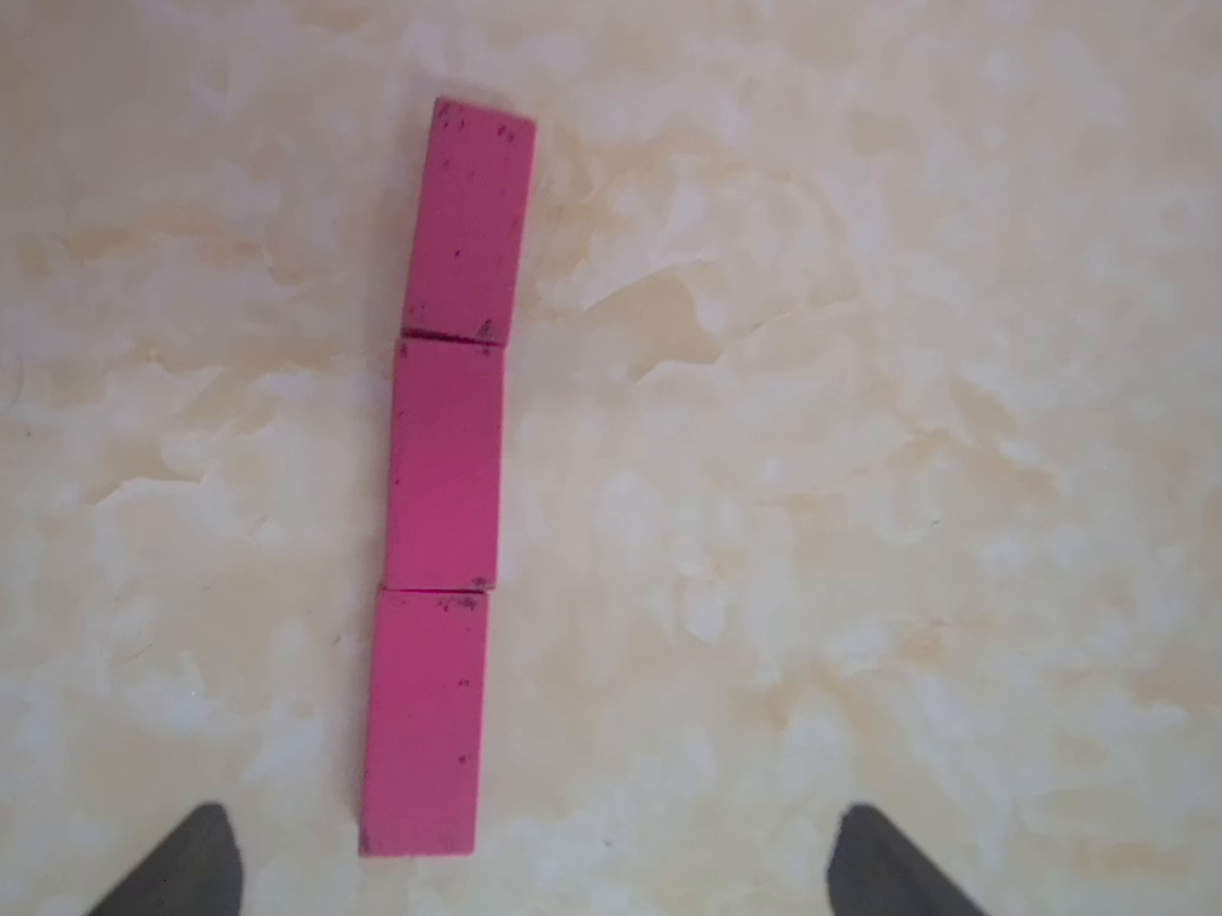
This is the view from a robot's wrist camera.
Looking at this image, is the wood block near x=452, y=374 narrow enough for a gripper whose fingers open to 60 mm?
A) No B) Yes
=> B
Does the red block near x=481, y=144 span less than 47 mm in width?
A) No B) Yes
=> B
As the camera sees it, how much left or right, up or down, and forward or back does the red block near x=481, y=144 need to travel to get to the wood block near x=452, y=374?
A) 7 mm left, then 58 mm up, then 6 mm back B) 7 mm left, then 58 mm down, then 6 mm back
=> B
